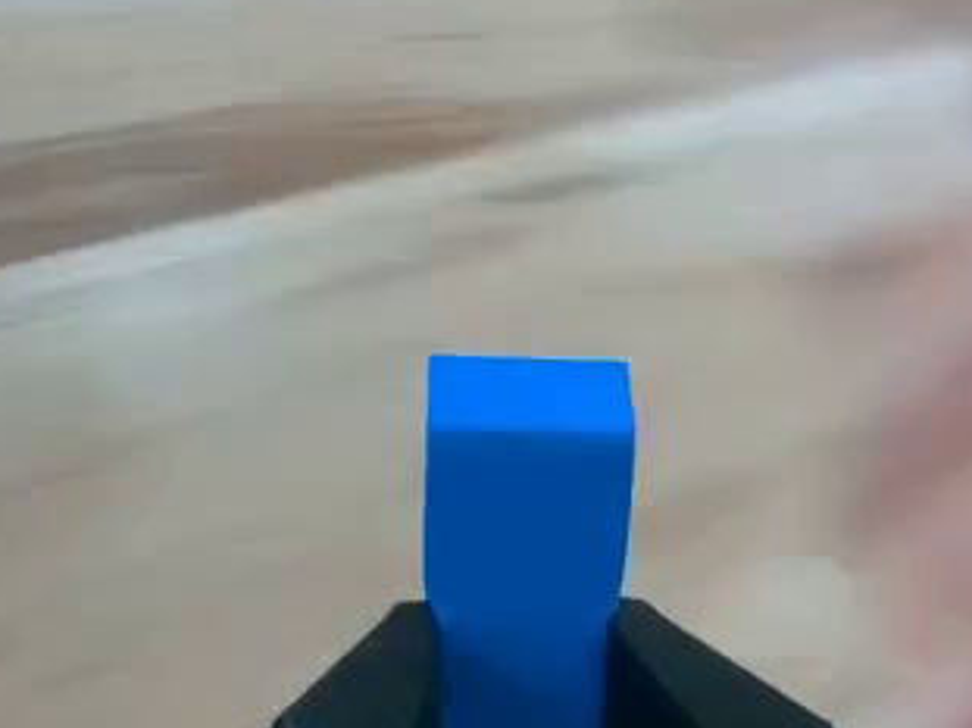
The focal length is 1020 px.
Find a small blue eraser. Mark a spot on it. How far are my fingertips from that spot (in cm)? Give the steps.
Where the fingertips would meet: at (532, 655), depth ~ 11.0 cm
Small blue eraser: at (532, 417), depth ~ 10.0 cm
Ahead = object depth - fingertip depth = 10.0 - 11.0 = -1.0 cm
Right of the fingertips ~ -0.1 cm
Down from the fingertips ~ -2.5 cm
Total distance = sqrt(ahead**2 + right**2 + down**2) = sqrt((-1.0)**2 + (-0.1)**2 + (-2.5)**2) = 2.7 cm
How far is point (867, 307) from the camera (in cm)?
28.0
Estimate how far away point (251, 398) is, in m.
0.18
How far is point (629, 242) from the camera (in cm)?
22.5
